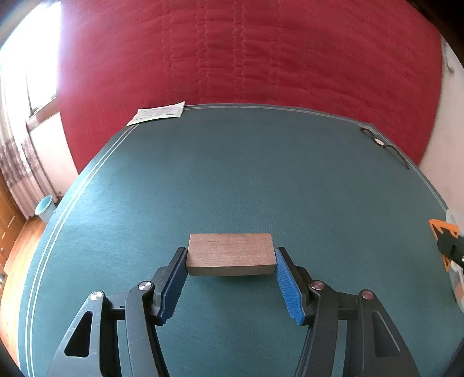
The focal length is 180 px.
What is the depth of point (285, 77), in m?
0.400
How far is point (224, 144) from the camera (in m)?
0.271
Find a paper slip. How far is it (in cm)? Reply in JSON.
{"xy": [173, 110], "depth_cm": 39.4}
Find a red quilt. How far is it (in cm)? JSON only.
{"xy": [344, 75], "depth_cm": 36.2}
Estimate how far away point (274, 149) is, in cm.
26.3
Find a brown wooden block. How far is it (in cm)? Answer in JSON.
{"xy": [218, 254], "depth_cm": 11.3}
